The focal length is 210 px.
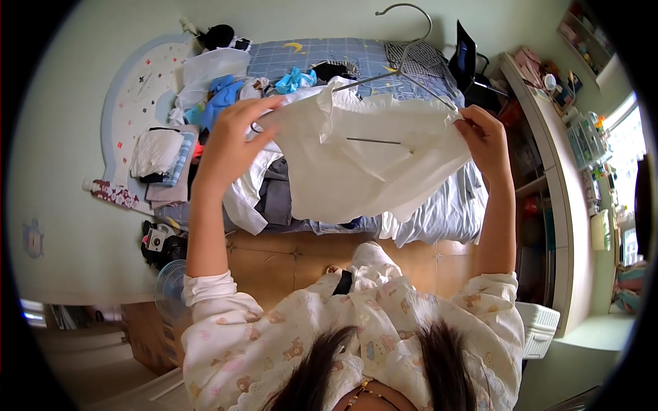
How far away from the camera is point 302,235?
56.98 inches

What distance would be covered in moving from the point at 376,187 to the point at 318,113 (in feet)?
0.758

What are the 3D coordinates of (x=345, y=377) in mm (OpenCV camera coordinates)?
(16, 170, 159)

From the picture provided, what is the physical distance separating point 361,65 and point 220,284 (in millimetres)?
1494

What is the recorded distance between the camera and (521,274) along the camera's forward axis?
1352 millimetres

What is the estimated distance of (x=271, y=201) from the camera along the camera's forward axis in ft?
3.071

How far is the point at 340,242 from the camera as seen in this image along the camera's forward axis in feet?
4.763

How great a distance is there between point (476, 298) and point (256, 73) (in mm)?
1691

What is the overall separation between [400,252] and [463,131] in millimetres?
1235

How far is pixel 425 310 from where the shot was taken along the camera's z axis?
0.264m

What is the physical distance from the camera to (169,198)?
0.995 metres

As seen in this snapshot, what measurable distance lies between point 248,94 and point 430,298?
1.280 m

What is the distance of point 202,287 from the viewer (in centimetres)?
28.0

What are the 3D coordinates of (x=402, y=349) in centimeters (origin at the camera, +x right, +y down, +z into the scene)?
(7.9, 15.2, 17.8)

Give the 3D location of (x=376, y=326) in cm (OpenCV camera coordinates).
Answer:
(6.1, 15.6, 23.8)

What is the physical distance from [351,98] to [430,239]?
37.85 inches

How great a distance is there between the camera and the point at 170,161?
0.902 meters

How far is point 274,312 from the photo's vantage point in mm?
324
